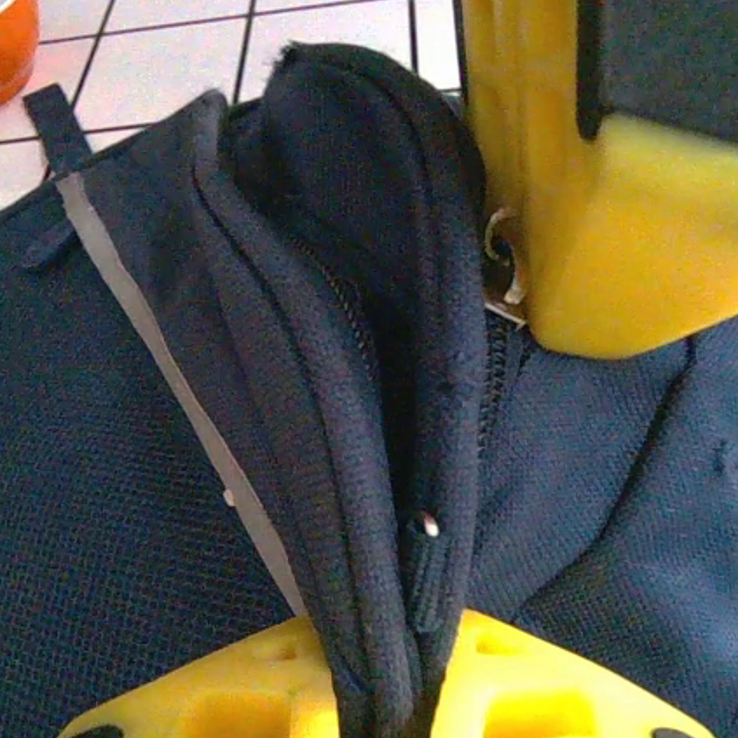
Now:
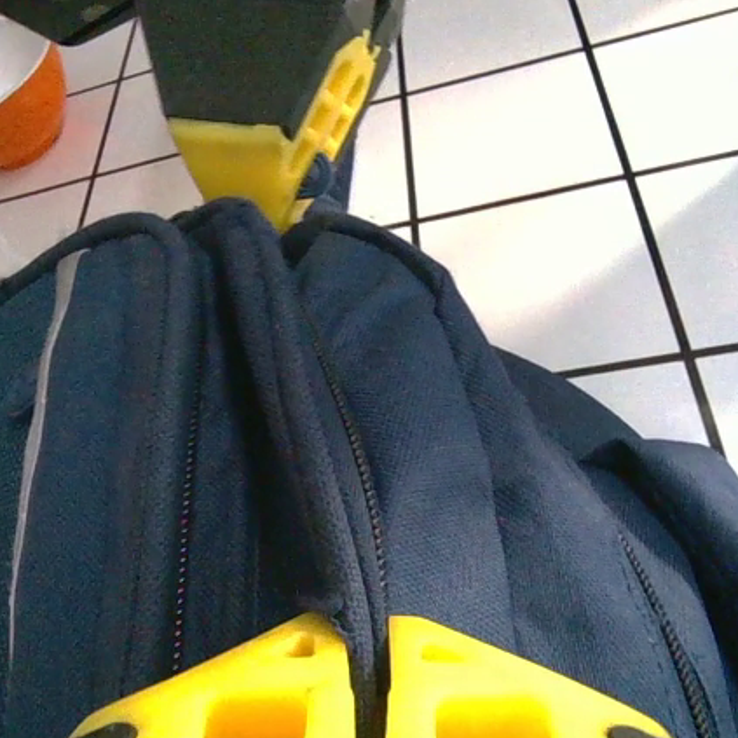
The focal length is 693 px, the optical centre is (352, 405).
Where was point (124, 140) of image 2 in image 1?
[99, 100]
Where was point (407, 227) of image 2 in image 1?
hidden
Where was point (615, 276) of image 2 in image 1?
hidden
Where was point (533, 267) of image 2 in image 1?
hidden
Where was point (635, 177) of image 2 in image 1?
hidden
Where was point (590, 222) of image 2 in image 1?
hidden
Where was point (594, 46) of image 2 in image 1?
hidden
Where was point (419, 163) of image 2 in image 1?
hidden
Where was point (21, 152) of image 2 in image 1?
out of view
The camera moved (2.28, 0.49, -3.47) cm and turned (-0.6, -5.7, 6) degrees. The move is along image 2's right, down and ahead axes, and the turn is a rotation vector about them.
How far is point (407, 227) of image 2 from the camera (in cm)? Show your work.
Match in image 1: hidden, so can't triangulate
Depth by eye: about 33.5 cm
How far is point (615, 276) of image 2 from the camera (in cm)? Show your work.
Match in image 1: hidden, so can't triangulate
Depth by eye: about 28.8 cm
